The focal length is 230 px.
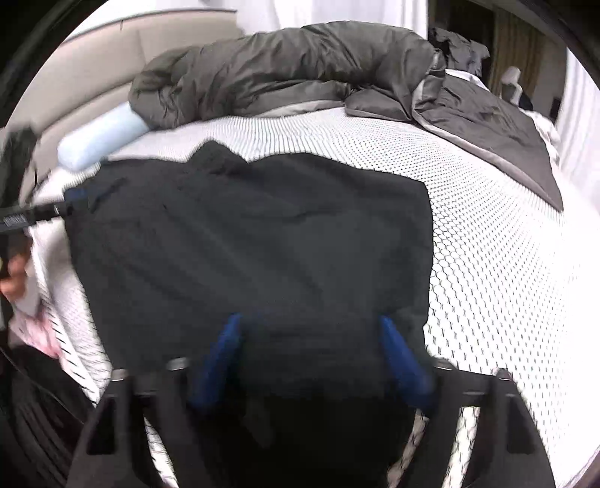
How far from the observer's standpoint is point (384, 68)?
0.482 meters

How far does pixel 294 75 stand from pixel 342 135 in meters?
0.380

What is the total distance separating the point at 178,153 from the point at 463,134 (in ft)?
2.077

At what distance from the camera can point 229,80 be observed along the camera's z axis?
50.0 centimetres

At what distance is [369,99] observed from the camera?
0.512 m

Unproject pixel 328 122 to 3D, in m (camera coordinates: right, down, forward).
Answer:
(0.042, -0.316, 0.464)

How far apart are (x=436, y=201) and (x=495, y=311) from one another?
150 mm

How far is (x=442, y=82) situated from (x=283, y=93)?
0.559m

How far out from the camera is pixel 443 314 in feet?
0.468

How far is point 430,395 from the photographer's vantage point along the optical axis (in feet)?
0.199

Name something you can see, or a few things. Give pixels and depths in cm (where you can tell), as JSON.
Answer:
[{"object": "white dotted mattress", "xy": [488, 263], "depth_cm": 17.5}, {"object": "grey duvet", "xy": [285, 71], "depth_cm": 53.6}, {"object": "dark pants", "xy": [248, 240]}]

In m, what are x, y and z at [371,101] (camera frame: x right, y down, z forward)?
(0.165, -0.430, 0.511)

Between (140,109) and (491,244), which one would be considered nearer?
(491,244)

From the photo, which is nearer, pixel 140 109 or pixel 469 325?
pixel 469 325

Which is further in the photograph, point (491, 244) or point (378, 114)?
point (378, 114)

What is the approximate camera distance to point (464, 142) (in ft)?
1.317

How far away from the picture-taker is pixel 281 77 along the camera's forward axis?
0.544 meters

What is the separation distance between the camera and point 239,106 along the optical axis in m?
0.549
